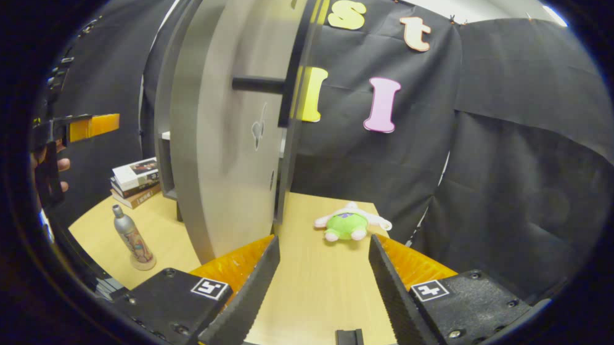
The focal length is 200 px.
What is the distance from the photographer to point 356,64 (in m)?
0.75

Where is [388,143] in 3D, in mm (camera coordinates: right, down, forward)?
(369, -149, 831)

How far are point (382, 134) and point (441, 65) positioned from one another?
55.0 cm

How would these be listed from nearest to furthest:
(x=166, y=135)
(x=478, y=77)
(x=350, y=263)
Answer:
(x=166, y=135)
(x=350, y=263)
(x=478, y=77)

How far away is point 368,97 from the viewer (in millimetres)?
781

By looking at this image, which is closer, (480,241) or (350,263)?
(350,263)

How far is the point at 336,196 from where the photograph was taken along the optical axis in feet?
3.09

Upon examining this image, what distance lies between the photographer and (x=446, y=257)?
73.0 cm

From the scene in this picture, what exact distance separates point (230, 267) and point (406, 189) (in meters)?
0.96

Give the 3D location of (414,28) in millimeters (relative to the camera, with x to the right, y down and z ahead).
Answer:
(540, -848, 635)

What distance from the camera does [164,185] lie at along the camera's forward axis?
16.44 inches

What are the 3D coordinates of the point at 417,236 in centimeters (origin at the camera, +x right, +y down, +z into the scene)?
(63.6, 44.2, 97.5)

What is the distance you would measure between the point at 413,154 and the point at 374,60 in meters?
0.54

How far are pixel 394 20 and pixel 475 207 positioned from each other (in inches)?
44.17

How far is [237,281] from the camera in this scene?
89mm

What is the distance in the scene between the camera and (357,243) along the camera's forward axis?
517 millimetres

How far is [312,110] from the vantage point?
2.636 feet

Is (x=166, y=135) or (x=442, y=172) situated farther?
(x=442, y=172)

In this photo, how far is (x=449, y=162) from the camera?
0.79m

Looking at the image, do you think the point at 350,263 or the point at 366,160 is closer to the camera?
the point at 350,263

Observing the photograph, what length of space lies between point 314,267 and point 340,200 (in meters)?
0.35

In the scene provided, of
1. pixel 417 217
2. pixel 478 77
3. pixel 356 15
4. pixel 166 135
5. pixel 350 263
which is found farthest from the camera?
pixel 417 217

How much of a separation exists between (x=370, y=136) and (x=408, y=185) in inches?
13.69
